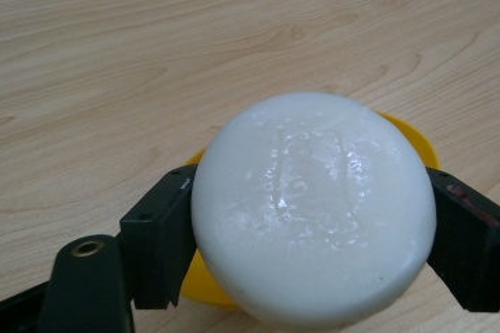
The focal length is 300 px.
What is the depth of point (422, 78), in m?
0.23
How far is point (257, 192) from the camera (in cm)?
7.3
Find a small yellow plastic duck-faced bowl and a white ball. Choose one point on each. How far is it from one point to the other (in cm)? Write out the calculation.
Small yellow plastic duck-faced bowl: at (202, 290), depth: about 10.4 cm
White ball: at (313, 200), depth: about 7.1 cm
Difference in the image plane: about 4.9 cm
Depth difference = 10.4 - 7.1 = 3.3 cm
Total distance = sqrt(difference in the image plane^2 + depth difference^2) = sqrt(4.9^2 + 3.3^2) = 5.9 cm
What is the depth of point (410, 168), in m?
0.08
